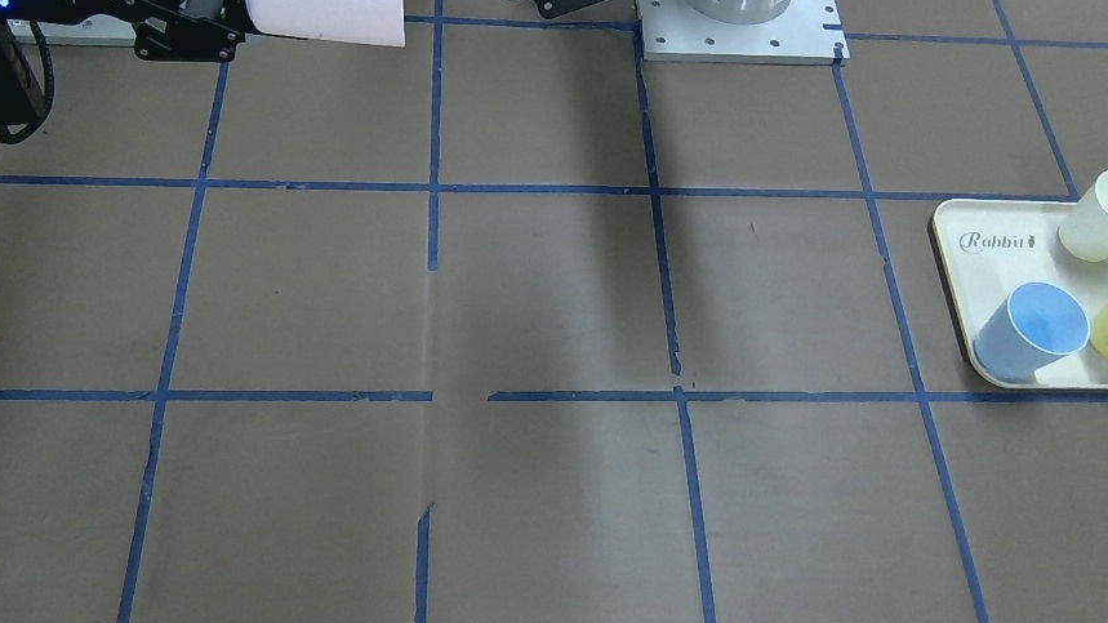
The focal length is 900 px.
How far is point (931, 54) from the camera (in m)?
1.10
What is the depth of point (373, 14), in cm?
48.7
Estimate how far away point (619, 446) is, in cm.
83.3
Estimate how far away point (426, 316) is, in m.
0.89
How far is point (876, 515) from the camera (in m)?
0.81
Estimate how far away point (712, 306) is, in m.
0.91
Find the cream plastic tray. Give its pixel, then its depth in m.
(988, 250), 0.959 m
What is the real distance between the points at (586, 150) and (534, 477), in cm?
37.5
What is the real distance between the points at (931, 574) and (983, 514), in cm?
7.9
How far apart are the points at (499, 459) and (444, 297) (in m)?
0.17
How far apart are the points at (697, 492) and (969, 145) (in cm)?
54.1
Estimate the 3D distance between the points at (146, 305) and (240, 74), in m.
0.30
